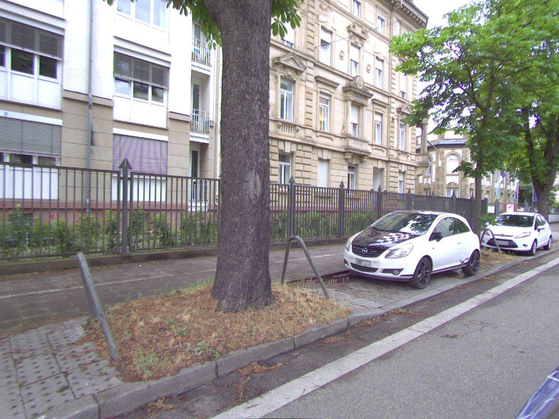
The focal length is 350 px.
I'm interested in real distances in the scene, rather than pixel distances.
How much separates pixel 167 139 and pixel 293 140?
708 centimetres

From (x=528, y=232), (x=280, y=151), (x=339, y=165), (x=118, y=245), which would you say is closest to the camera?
(x=118, y=245)

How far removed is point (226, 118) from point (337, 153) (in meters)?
18.2

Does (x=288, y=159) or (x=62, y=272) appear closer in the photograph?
(x=62, y=272)

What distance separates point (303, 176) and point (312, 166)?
1.21 metres

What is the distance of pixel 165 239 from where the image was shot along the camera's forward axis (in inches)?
338

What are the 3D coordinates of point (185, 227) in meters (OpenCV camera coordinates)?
(-2.38, 0.44, 8.79)

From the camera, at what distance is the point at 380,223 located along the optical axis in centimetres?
808

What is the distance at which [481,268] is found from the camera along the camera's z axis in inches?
354

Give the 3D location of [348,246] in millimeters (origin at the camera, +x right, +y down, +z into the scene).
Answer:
(1453, 752, 7271)

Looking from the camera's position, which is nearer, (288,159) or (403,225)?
(403,225)

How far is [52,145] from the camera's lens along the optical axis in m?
11.6

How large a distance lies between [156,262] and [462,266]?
7105 mm

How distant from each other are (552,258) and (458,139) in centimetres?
2838

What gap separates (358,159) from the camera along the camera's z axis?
2314 centimetres

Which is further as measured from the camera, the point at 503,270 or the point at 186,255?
the point at 503,270

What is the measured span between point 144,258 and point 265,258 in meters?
2.87

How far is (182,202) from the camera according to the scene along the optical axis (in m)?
8.48

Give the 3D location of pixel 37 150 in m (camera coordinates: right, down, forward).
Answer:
(-7.91, -1.87, 11.34)

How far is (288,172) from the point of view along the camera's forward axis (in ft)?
63.9

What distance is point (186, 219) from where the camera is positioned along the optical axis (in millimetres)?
8731

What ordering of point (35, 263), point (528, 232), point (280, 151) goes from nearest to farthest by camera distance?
point (35, 263), point (528, 232), point (280, 151)

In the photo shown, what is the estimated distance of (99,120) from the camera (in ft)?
40.9
